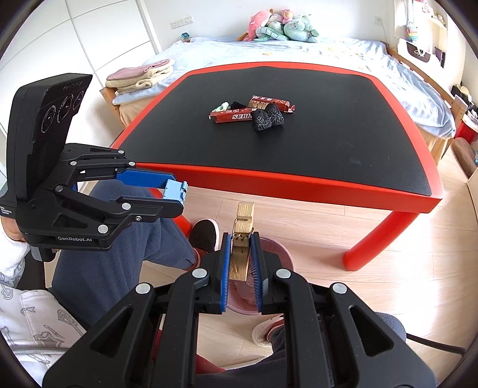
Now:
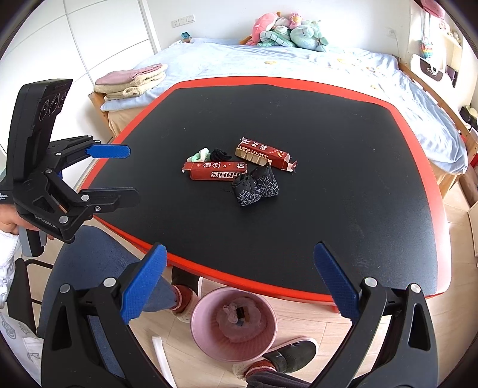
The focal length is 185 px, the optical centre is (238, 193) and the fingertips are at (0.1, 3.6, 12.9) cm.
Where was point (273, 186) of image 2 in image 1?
[279, 116]
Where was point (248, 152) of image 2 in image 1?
[258, 103]
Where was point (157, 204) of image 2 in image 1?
[190, 141]
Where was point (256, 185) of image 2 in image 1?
[267, 114]
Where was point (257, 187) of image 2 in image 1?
[268, 116]
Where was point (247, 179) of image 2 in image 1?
[260, 111]
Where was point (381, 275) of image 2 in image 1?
[374, 174]
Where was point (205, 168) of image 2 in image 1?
[228, 113]
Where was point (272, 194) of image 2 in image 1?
[279, 122]
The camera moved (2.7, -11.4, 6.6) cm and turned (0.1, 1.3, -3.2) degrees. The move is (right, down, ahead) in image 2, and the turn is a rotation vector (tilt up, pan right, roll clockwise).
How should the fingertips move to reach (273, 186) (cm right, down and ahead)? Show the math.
Same point in image 1: (279, 116)
Lens distortion: too large to triangulate
Depth: about 21.7 cm
Right of the camera = (x - centre x) * depth / focal length = (273 - 238) * 21.7 / 185 = 4.1 cm
Down from the camera = (y - centre y) * depth / focal length = (186 - 193) * 21.7 / 185 = -0.8 cm
Offset = (right, down, depth) - fingertips = (4.1, -0.8, 21.7) - (0.1, 3.6, 12.9) = (4.0, -4.4, 8.8) cm
Between the fingers? no
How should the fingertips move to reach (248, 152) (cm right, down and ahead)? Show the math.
Same point in image 1: (258, 103)
Lens distortion: too large to triangulate
Depth: about 26.8 cm
Right of the camera: about 1.4 cm
Down from the camera: about -6.1 cm
Offset = (right, down, depth) - fingertips = (1.4, -6.1, 26.8) - (0.1, 3.6, 12.9) = (1.3, -9.7, 13.9) cm
Between the fingers? no
